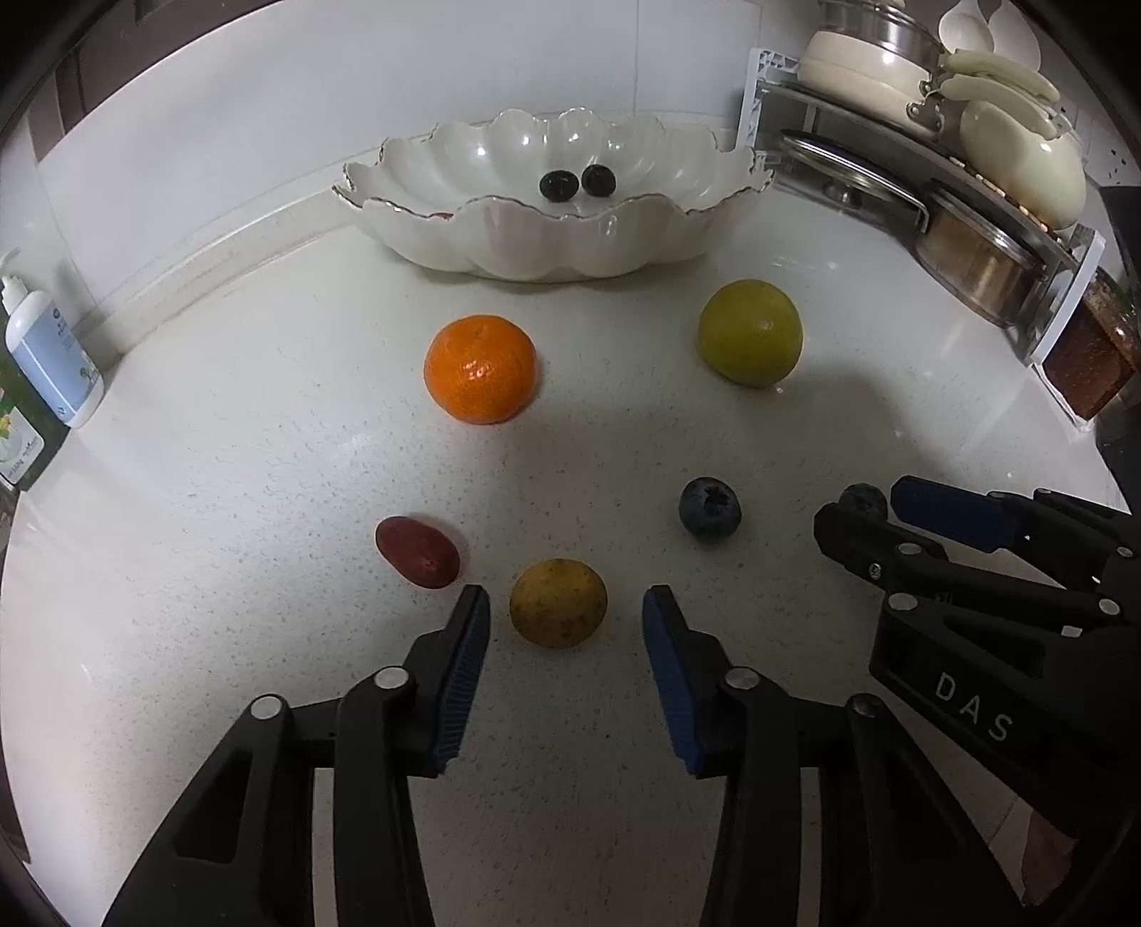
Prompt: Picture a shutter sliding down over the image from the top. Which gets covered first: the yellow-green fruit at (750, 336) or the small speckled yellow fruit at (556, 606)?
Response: The yellow-green fruit

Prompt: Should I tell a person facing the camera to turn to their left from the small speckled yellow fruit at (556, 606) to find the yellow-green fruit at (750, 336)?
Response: Yes

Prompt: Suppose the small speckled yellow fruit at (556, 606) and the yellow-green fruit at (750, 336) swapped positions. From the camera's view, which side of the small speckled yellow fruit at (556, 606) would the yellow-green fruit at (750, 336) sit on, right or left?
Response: Left

